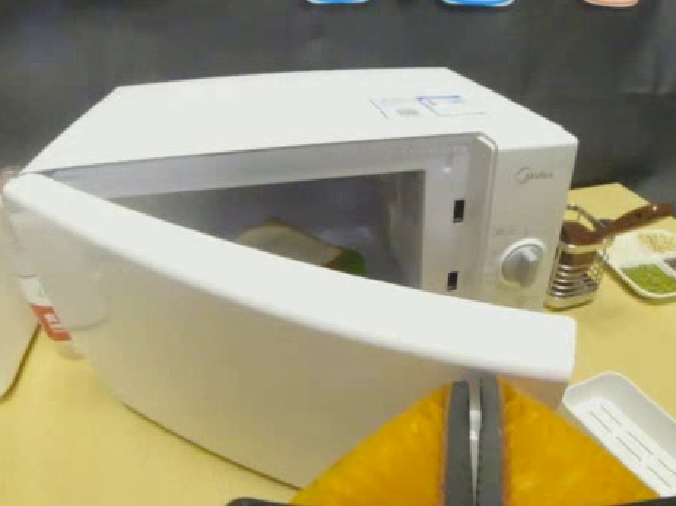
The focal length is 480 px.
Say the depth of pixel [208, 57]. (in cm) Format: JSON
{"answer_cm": 60.6}
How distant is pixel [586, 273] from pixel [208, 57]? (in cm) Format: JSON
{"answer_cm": 60.7}
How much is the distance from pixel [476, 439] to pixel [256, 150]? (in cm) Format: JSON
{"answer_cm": 25.1}
